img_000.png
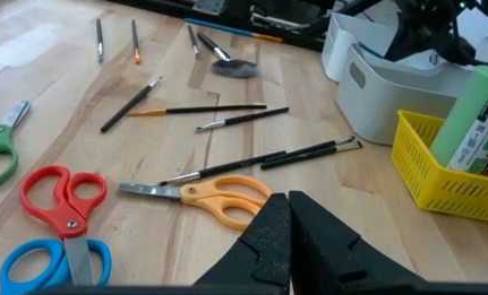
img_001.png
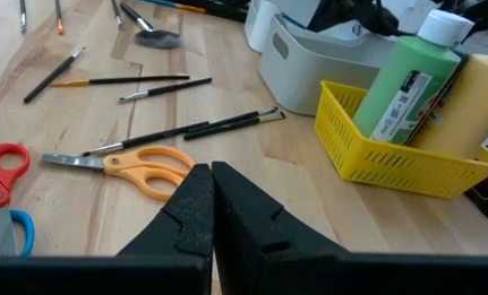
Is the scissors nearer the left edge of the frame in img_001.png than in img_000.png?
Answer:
yes
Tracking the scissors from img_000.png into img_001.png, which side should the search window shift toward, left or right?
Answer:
left
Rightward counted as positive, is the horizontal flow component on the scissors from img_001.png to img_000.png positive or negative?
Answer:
positive
